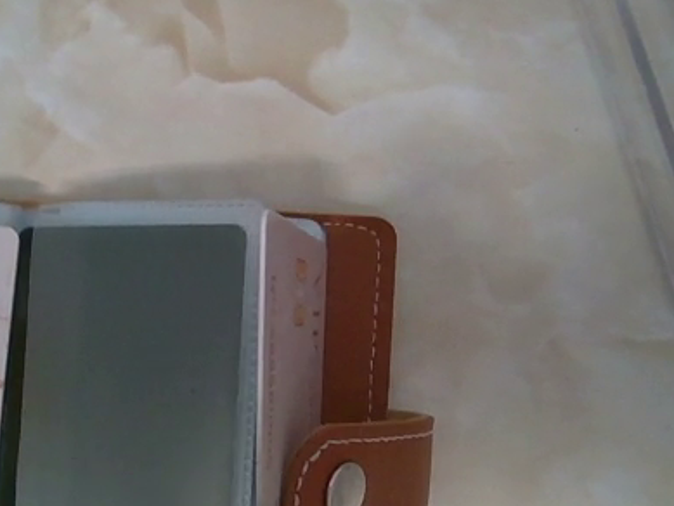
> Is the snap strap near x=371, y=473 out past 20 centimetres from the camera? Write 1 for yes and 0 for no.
0
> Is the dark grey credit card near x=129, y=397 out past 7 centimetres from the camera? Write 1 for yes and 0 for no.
1
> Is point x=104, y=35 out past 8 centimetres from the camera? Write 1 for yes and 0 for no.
1
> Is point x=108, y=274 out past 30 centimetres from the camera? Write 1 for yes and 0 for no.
0
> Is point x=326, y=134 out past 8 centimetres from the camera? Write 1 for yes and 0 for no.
1
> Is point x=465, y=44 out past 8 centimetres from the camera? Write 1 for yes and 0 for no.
1
